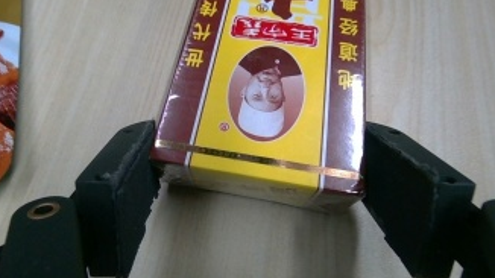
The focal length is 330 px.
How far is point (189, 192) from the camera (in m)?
0.113
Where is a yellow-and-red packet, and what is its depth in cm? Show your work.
Location: (260, 134)
Edge pixels: (174, 73), (363, 75)
Size in the image = √((363 - 174)² + (75 - 73)²) = 189 px
Real size ≈ 5.1 cm
Distance from the camera = focal length · real size / size in the image = 330 · 5.1 / 189 = 8.9 cm
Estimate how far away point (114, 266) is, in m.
0.068
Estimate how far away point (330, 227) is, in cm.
10.8
